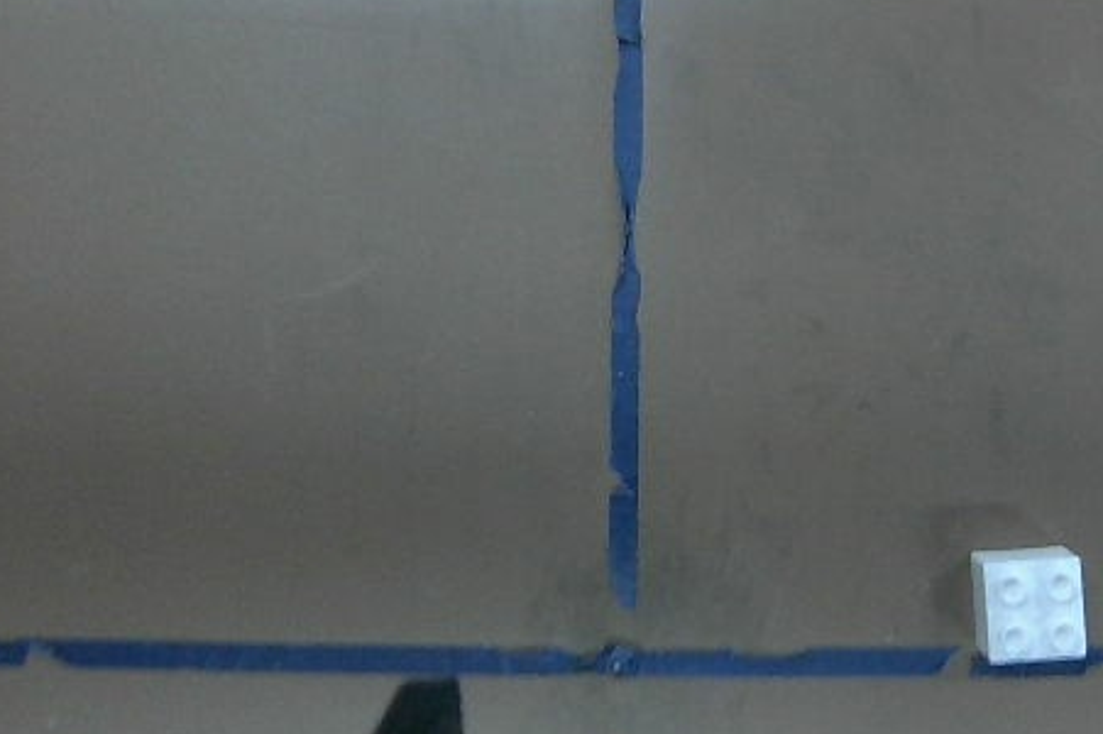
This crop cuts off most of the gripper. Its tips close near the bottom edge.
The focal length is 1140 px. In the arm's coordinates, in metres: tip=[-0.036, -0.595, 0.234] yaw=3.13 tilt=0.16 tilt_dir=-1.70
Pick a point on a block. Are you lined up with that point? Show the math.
Block: pixel (1025, 588)
Where the gripper would land: (746, 493)
Gap right in the picture ~ 0.088 m
Gap up in the picture ~ -0.030 m
Picture right, in the arm's axes = (cos(yaw), sin(yaw)) = (cos(3.13), sin(3.13)) = (-1.000, 0.012)
Picture up, in the arm's axes = (-sin(yaw), cos(yaw)) = (-0.012, -1.000)
Move = gap right * picture right + gap up * picture up = 0.088 * (-1.000, 0.012) + (-0.030) * (-0.012, -1.000) = (-0.088, 0.031) m
Goal = tip + move = (-0.036, -0.595) + (-0.088, 0.031) = (-0.124, -0.564) m
Distance to move = sqrt((-0.088)**2 + 0.031**2) = 0.093 m
Lined up (within 0.02 m)? 0.093 >= 0.02, so no
